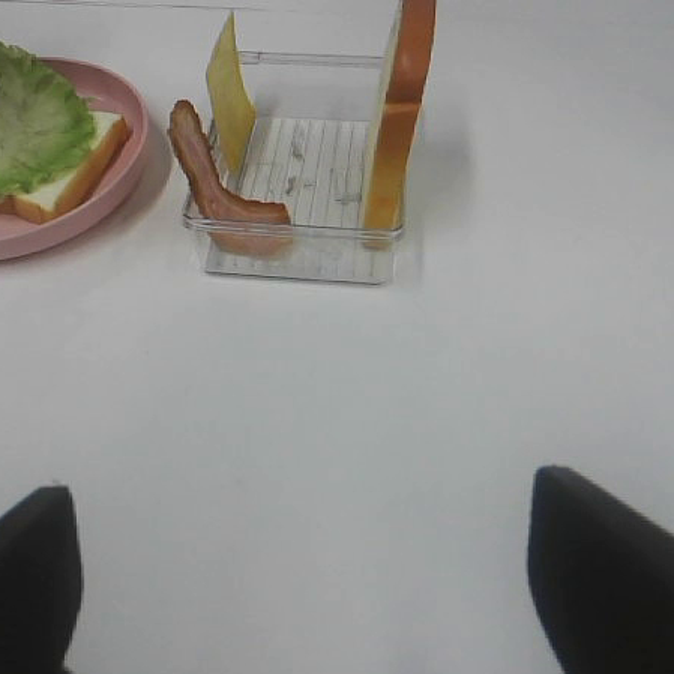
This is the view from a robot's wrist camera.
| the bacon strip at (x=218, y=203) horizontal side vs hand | Left. |
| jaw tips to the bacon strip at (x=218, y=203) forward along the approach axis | 35.8 centimetres. |
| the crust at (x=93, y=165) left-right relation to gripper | Left. |
